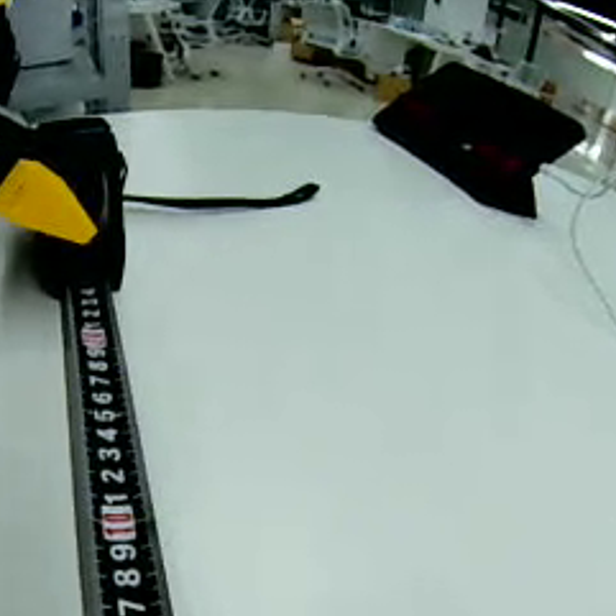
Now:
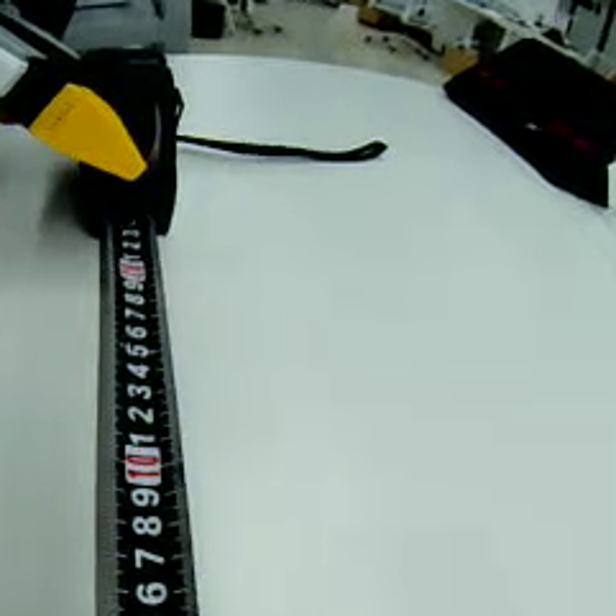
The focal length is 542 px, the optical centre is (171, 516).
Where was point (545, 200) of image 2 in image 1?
[475, 220]
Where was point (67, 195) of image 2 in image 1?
[26, 260]
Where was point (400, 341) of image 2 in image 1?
[342, 372]
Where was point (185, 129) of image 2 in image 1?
[130, 189]
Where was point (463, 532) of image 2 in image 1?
[415, 538]
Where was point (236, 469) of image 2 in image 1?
[199, 501]
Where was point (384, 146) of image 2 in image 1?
[317, 187]
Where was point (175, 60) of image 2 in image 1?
[117, 121]
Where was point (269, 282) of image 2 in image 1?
[217, 329]
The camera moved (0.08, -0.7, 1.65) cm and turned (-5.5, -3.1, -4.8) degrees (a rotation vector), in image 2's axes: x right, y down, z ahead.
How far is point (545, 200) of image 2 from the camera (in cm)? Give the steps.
Same point in image 1: (475, 220)
Lens distortion: too large to triangulate
Depth ≈ 28.2 cm
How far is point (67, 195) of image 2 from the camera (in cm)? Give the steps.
Same point in image 1: (26, 260)
Lens distortion: too large to triangulate
Depth ≈ 25.5 cm
